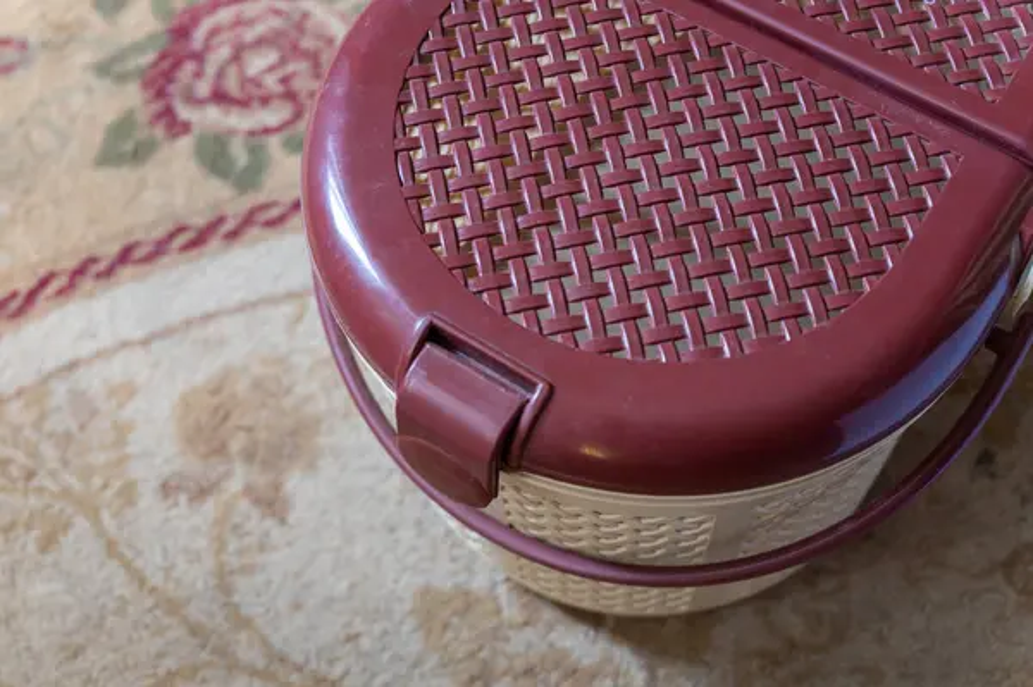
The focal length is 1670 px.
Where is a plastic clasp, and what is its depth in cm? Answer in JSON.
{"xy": [460, 415], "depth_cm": 52.6}
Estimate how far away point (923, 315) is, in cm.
53.4
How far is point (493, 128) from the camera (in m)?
0.57
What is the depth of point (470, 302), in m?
0.54
